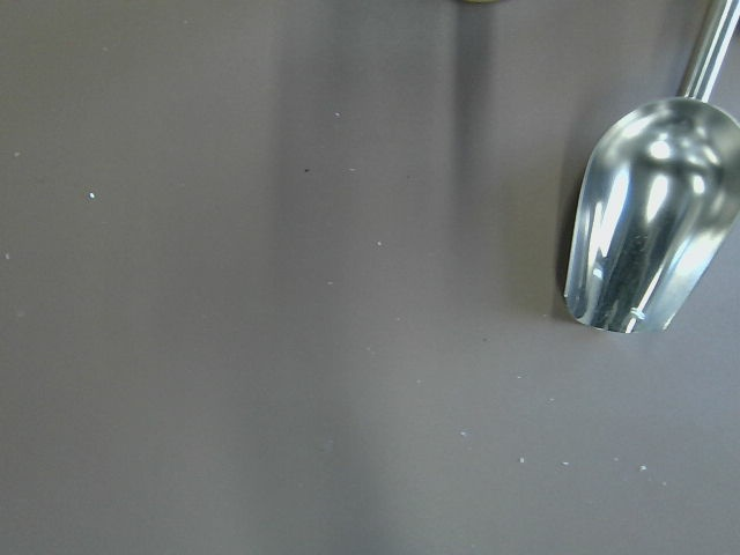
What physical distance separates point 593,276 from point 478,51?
169 mm

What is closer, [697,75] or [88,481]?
[697,75]

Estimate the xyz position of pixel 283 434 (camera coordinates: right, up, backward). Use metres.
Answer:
(-0.059, -0.107, -0.362)

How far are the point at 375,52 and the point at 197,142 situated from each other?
13.6cm

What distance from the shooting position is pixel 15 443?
368 mm

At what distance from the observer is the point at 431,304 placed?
1.183ft

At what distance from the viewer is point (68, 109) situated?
1.213 ft

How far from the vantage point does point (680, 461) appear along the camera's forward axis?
35.4 centimetres

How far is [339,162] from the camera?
1.193ft

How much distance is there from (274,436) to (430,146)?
0.223 m

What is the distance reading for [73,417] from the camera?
36.7cm

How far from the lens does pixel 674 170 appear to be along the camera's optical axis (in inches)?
13.00

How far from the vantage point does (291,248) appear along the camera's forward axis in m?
0.364

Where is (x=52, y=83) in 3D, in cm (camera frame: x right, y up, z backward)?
(-22.1, 13.3, -37.0)

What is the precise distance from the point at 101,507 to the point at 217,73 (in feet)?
1.012

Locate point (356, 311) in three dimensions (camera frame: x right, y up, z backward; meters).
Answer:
(-0.010, -0.024, -0.362)

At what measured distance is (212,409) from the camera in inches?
14.33

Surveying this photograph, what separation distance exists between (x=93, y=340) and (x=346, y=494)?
202 millimetres

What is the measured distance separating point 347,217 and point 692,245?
0.217m

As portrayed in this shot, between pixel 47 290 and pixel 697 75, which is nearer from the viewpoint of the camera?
pixel 697 75
